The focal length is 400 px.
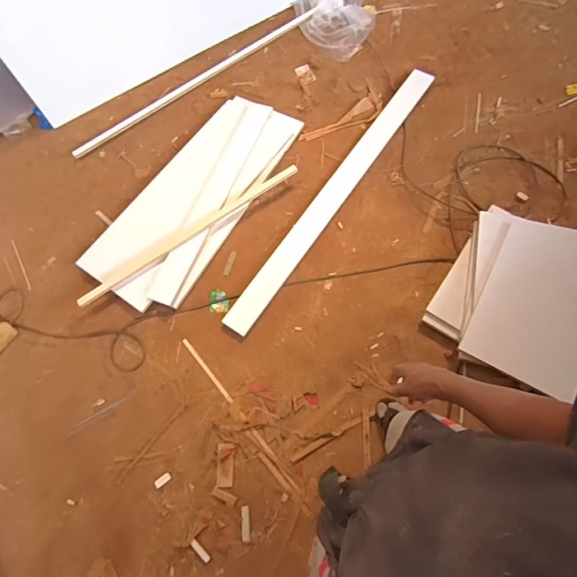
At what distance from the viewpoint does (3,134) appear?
178.3 cm

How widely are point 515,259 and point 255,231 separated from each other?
3.217 ft

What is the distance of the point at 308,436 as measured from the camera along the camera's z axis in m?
1.298

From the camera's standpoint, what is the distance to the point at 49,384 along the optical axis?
1410mm

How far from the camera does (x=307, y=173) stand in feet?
5.361

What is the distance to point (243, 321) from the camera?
1.438m

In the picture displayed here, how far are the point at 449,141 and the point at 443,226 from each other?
0.432m

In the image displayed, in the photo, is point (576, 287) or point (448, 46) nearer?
point (576, 287)

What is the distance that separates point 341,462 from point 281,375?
1.099ft

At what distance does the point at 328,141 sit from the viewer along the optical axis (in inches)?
66.29

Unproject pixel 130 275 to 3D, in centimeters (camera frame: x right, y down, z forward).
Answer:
(-59.0, -4.9, 148.7)

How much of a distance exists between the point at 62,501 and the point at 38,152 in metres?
1.410

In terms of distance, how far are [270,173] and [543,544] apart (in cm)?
154.3

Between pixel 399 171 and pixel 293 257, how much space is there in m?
0.576

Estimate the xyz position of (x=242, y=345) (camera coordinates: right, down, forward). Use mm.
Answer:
(-165, 203, 1422)

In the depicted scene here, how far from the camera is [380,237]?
152.9 centimetres

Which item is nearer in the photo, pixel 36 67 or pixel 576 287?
pixel 576 287

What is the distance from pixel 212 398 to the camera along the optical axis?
1358 millimetres

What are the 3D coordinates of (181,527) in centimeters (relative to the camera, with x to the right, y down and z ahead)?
(-33.0, 73.7, 122.5)

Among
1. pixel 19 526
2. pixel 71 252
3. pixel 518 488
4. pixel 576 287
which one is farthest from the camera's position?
pixel 71 252

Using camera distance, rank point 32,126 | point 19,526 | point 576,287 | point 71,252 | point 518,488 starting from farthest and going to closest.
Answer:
point 32,126, point 71,252, point 576,287, point 19,526, point 518,488

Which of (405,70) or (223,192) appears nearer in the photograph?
(223,192)

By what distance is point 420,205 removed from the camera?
1.581 metres
